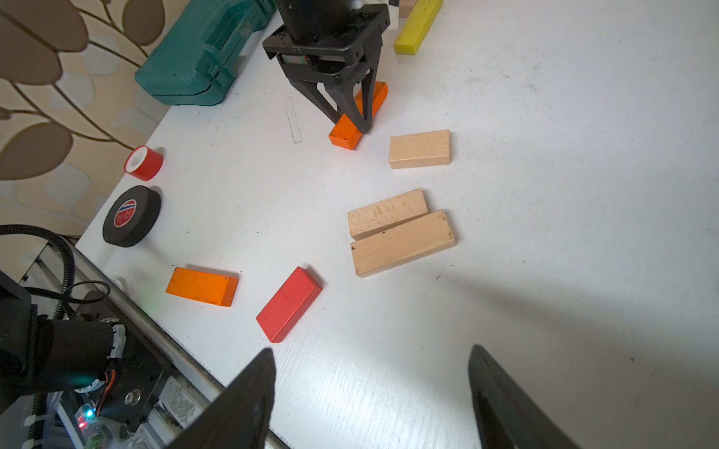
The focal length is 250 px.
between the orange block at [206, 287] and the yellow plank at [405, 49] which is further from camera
The yellow plank.
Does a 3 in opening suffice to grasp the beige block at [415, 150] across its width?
Yes.
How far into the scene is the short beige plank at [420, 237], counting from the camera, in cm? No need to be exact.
22 cm.
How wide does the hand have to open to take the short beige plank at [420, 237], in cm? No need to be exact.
3 cm.
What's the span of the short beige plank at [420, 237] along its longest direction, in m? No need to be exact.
0.09 m.
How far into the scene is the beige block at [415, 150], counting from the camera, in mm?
256 mm.
